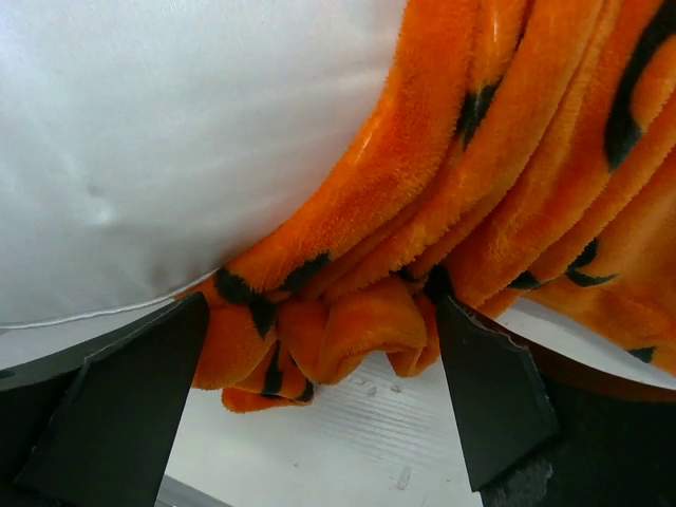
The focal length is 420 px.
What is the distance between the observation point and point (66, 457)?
73 millimetres

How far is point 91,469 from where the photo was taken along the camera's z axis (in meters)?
0.081

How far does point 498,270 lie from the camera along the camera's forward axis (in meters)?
0.131

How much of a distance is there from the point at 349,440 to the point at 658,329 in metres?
0.172

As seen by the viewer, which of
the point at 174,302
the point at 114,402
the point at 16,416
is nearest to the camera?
the point at 16,416

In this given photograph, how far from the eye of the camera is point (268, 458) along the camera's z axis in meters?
0.262

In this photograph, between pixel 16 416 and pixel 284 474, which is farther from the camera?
pixel 284 474

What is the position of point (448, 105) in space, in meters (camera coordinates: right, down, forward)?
(0.028, -0.038, 0.103)

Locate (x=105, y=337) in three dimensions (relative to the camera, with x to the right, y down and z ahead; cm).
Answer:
(-5.7, 2.0, 10.1)

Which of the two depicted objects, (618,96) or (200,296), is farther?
(200,296)

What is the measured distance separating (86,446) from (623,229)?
167 mm

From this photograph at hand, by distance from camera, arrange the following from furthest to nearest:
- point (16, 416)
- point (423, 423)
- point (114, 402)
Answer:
point (423, 423)
point (114, 402)
point (16, 416)

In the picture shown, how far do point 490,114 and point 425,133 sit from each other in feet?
0.054

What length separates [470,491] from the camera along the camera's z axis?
9.01 inches

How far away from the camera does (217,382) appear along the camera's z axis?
5.47 inches

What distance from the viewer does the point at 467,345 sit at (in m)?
0.116

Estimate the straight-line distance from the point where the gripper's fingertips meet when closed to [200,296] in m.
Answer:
0.041

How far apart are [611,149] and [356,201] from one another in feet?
0.228

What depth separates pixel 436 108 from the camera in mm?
103

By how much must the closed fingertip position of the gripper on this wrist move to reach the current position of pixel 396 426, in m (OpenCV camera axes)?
(0.043, 0.085, 0.095)

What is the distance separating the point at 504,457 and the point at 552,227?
2.66 inches

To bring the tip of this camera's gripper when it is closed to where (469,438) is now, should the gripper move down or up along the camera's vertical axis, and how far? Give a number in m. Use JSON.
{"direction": "down", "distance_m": 0.034}

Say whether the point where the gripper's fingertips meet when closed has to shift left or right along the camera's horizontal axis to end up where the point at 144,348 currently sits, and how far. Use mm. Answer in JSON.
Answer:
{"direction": "left", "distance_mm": 41}

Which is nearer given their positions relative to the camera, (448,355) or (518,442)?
(518,442)

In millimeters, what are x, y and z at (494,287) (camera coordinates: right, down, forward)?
(53, 10, 136)

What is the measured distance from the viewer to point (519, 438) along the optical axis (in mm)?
83

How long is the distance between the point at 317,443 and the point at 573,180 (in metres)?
0.212
